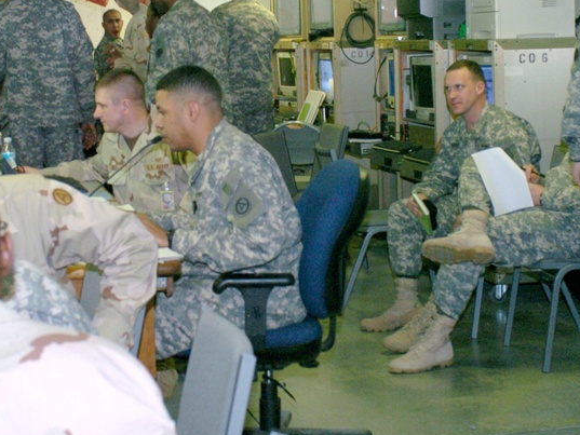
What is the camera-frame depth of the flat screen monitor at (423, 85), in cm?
674.2
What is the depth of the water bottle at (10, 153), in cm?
401.2
